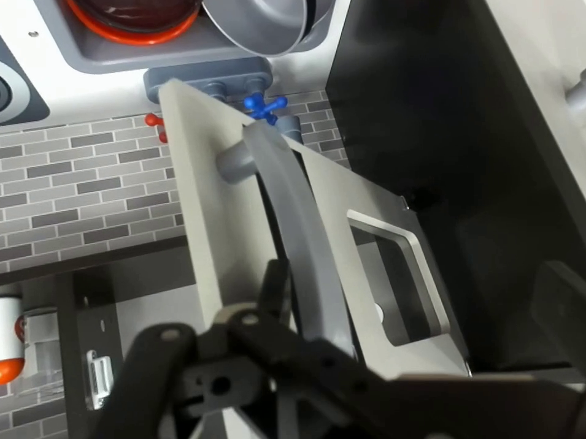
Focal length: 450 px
pixel (504,55) depth from viewpoint: 26 centimetres
d(pixel (504,55), pixel (535,45)): 2 centimetres
pixel (430,132) distance from lens: 35 centimetres
deeper of pixel (364,167) and pixel (452,399): pixel (364,167)
Euclidean pixel (150,72)–pixel (430,132): 28 centimetres
